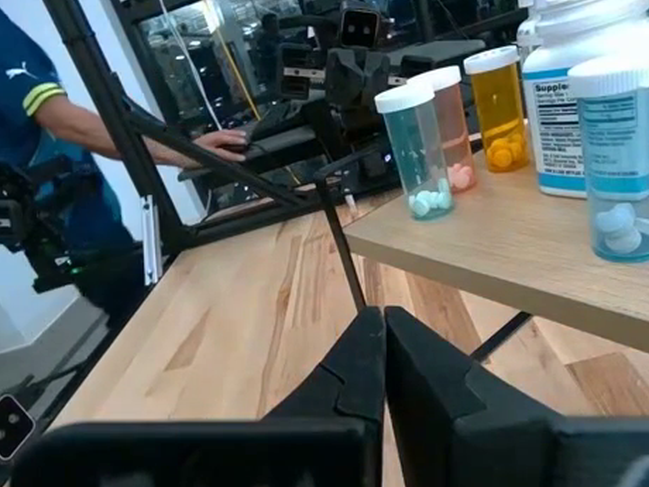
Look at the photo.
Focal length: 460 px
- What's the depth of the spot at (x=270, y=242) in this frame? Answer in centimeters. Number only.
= 72.0
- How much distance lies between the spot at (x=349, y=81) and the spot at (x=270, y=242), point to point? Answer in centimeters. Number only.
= 28.9
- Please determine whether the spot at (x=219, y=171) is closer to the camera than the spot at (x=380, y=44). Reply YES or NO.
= NO
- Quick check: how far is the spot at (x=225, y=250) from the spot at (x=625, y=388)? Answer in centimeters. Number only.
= 60.0
